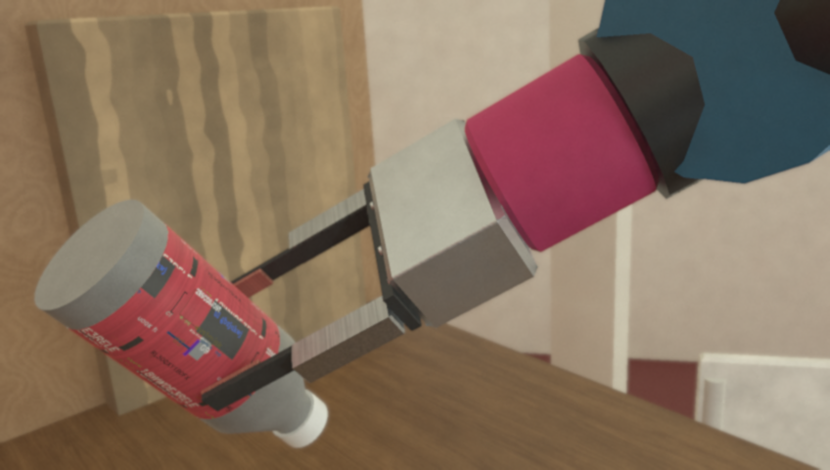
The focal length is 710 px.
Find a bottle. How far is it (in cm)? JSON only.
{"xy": [173, 321], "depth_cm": 30.9}
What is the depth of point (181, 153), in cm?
85.9
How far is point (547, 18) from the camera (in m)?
2.463
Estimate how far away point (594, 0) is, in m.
0.977
